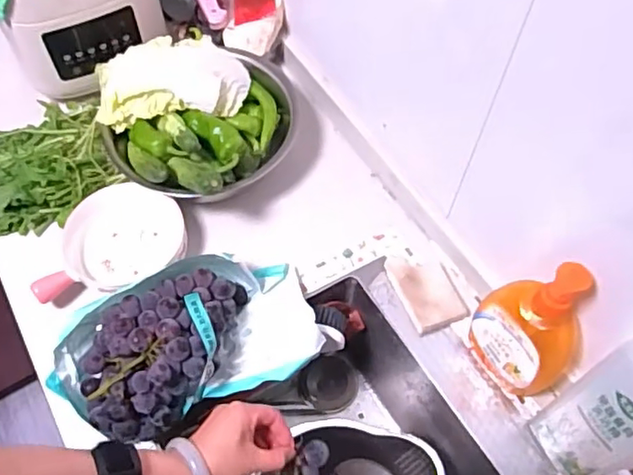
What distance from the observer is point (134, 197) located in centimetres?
76.4

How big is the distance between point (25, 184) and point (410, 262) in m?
0.514

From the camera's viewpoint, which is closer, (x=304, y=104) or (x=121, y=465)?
(x=121, y=465)

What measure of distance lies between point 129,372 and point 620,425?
18.63 inches

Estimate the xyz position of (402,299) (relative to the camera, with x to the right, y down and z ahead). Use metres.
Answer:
(0.103, 0.077, 0.718)

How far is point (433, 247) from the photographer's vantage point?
2.532 ft

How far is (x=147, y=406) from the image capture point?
590mm

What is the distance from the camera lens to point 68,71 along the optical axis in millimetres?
831

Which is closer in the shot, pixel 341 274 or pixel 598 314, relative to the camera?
pixel 598 314

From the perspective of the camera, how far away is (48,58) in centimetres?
80.7

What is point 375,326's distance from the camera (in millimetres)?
766

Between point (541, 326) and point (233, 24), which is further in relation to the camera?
point (233, 24)

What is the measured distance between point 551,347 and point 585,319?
0.156 feet

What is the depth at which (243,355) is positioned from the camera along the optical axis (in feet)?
2.231

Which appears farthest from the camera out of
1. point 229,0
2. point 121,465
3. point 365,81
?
point 229,0

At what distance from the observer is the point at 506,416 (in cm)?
65.7

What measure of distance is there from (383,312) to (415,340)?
5.1 cm

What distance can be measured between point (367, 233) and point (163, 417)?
35.1 centimetres

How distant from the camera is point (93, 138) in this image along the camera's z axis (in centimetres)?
82.1

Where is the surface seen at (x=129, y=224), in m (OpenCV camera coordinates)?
(-0.248, -0.016, 0.764)

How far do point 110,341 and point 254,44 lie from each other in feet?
1.627

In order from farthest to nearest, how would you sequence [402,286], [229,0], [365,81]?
1. [229,0]
2. [365,81]
3. [402,286]

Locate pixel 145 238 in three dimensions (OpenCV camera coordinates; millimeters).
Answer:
(-227, 2, 764)
